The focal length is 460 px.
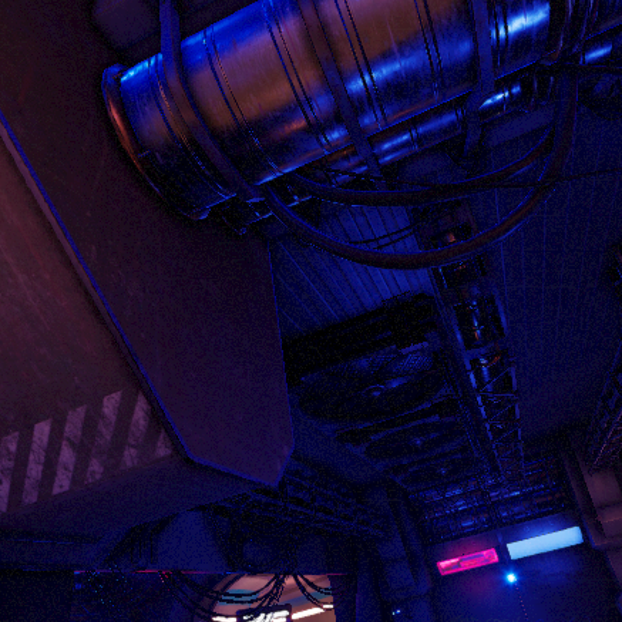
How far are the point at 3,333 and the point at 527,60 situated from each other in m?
6.10

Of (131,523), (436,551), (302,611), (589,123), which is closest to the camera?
(131,523)

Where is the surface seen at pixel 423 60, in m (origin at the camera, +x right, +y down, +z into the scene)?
(1.21, -2.59, 4.93)

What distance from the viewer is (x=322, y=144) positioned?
18.6ft

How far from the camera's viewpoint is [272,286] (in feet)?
27.8

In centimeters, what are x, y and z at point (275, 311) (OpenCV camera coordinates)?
(-57, 4, 815)

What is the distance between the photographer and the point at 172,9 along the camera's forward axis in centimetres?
570

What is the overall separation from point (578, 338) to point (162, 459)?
1533 centimetres

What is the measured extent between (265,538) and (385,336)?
14.0m

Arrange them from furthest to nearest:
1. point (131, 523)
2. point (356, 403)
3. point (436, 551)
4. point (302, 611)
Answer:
point (302, 611), point (436, 551), point (356, 403), point (131, 523)

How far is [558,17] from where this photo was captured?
464 cm

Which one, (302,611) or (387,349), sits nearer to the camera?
(387,349)

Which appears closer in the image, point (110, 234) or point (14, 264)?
point (14, 264)

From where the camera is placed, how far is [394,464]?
793 inches

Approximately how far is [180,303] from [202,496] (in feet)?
7.81

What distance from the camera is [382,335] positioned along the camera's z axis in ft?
37.7

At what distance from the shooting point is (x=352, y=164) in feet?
22.6

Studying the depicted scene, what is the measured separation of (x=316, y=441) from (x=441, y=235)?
13058 millimetres

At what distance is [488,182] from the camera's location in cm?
526

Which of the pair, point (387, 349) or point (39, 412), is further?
point (387, 349)

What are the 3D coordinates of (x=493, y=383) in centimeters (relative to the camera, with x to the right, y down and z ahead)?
(465, 185, 1092)

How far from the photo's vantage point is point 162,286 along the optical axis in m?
5.20

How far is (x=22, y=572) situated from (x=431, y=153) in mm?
9373
